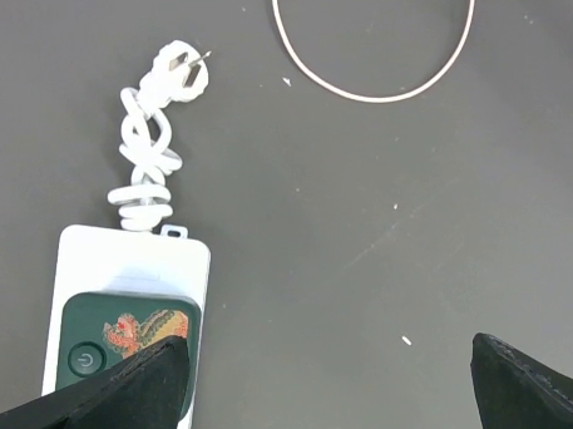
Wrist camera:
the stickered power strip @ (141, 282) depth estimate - 26.7 centimetres
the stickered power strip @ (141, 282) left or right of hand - left
